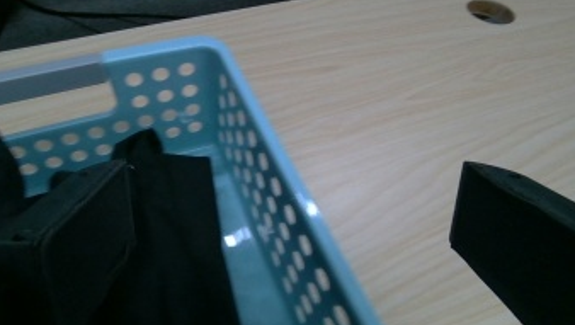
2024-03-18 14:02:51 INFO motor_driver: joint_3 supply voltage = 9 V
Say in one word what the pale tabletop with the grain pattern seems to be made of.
Wood
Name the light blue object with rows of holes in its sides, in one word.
Basket
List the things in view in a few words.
Blue basket, black cloth, table, gripper fingers
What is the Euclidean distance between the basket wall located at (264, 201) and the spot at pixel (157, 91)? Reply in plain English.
Straight-line distance, the basket wall located at (264, 201) to the spot at pixel (157, 91): 9.3cm.
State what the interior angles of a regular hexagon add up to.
The interior angles of a regular hexagon add up to 720 degrees.
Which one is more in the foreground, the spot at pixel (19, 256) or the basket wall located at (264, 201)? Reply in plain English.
Depth-wise, of the spot at pixel (19, 256) and the basket wall located at (264, 201), the nearer is the spot at pixel (19, 256).
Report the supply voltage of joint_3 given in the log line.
The supply voltage of joint_3 is 9 V.
